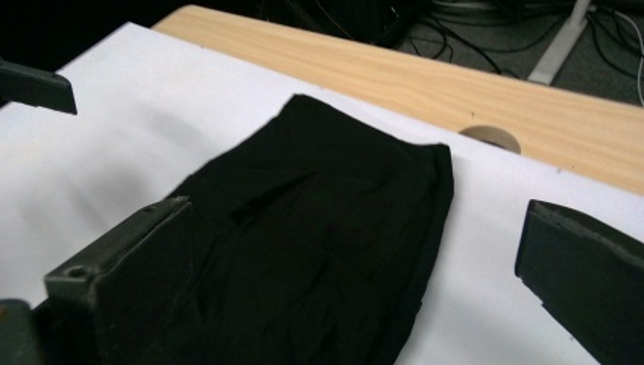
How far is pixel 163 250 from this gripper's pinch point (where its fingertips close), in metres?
0.061

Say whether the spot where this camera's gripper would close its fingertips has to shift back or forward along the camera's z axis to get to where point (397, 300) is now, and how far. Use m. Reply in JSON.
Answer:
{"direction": "forward", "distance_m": 0.056}

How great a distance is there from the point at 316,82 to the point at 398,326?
26.3 cm

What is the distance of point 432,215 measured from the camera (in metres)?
0.194

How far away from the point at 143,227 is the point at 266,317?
132 millimetres

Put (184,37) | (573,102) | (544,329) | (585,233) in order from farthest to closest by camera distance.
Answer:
1. (184,37)
2. (573,102)
3. (544,329)
4. (585,233)

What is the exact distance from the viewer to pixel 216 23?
500 millimetres

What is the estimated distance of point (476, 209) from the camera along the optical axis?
0.204 m

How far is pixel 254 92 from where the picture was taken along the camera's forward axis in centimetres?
33.4

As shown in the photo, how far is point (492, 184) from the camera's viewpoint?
8.30 inches

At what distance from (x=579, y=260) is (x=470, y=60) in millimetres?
1412

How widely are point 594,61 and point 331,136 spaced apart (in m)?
1.326

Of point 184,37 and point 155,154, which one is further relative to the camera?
point 184,37

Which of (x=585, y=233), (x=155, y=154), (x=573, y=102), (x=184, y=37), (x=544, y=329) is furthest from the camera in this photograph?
(x=184, y=37)

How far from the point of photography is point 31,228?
0.953 feet

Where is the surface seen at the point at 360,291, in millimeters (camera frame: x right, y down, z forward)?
(20, 55, 166)

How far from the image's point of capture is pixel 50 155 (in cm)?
35.5

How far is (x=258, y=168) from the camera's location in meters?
0.244

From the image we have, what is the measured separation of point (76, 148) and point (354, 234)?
1.093ft

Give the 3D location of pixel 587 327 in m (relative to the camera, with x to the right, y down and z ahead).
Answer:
(0.054, 0.030, 0.067)

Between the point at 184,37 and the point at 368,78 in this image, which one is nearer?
the point at 368,78

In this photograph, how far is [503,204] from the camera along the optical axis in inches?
7.92

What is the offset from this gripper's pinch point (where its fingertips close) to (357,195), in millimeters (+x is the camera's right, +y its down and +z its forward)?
(13, 1, 89)

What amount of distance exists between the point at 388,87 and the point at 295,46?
0.485 ft

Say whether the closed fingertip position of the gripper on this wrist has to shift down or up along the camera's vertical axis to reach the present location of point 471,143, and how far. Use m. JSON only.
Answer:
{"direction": "up", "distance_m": 0.034}

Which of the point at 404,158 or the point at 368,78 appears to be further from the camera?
the point at 368,78

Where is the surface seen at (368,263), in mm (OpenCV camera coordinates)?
(24, 43, 173)
